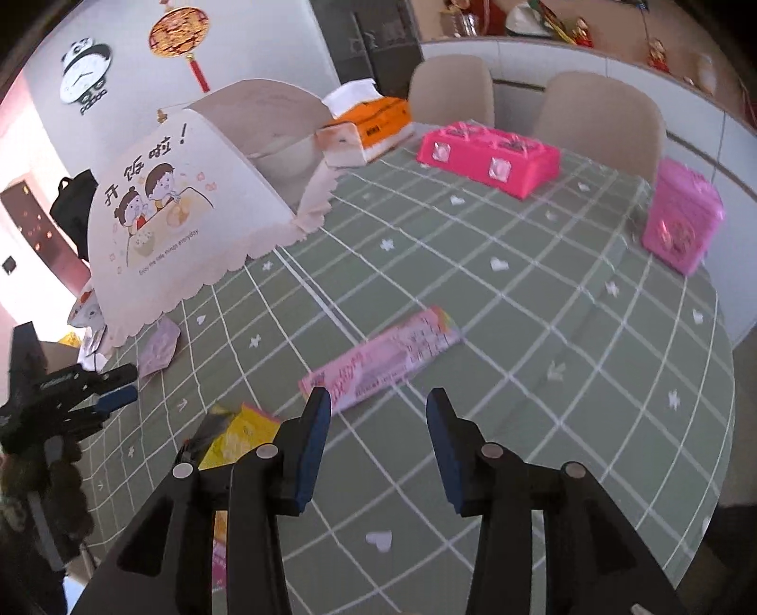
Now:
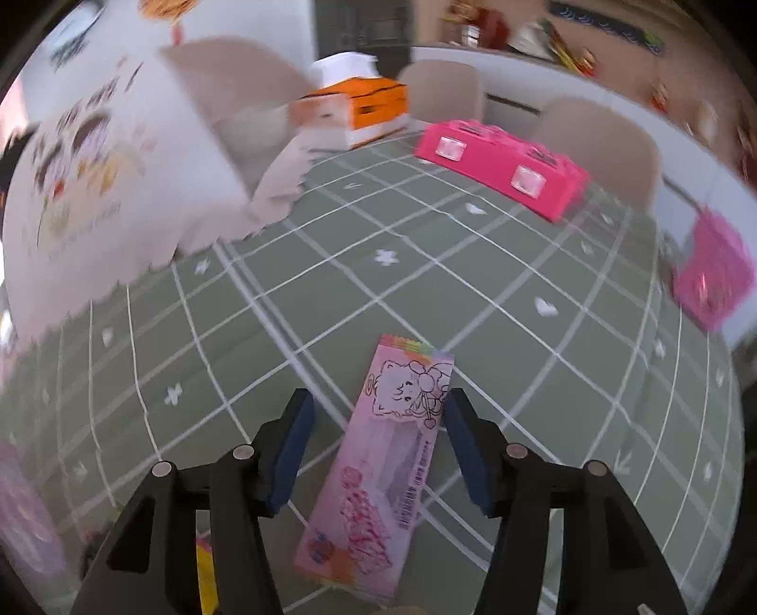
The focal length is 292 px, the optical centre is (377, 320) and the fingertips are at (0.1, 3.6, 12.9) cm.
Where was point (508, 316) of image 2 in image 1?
[467, 273]
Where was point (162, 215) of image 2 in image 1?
[232, 235]
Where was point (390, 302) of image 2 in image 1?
[388, 274]
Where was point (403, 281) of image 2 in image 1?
[396, 259]
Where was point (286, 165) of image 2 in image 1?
[318, 187]
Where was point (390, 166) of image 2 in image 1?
[396, 174]
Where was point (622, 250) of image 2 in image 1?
[590, 212]
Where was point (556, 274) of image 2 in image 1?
[514, 239]
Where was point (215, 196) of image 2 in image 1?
[269, 217]
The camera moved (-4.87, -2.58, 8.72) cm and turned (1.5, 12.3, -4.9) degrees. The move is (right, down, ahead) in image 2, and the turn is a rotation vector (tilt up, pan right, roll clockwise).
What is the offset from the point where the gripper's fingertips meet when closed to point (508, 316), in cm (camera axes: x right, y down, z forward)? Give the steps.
Match in image 1: (467, 273)
Lens distortion: small
With the camera's turn undone = (467, 273) rotated by (-1.5, -12.3, 4.9) degrees = (405, 288)
Parallax in x = 405 - 508 = -103 px
Pixels from centre = 405 - 377 = 28 px
Depth = (focal length * move right - pixels from centre * move ahead) / parallax = (292 * (-4.87) - 28 * 8.72) / (-103) = (-1422.04 - 244.16) / (-103) = -1666.2 / (-103) = 16.2 cm
Right of the camera: about 7.8 cm
Down from the camera: about -0.3 cm
From the fingertips = (right, down, depth) - fingertips = (7.8, -0.3, 16.2) - (0.1, 3.6, 12.9) = (7.7, -3.9, 3.3) cm
Between the fingers? no
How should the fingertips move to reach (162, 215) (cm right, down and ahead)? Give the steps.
Match in image 1: (232, 235)
Lens distortion: too large to triangulate
Depth by eye: about 18.9 cm
Right of the camera: about -18.5 cm
Down from the camera: about -9.1 cm
From the fingertips = (right, down, depth) - fingertips = (-18.5, -9.1, 18.9) - (0.1, 3.6, 12.9) = (-18.6, -12.7, 6.0) cm
Between the fingers? no
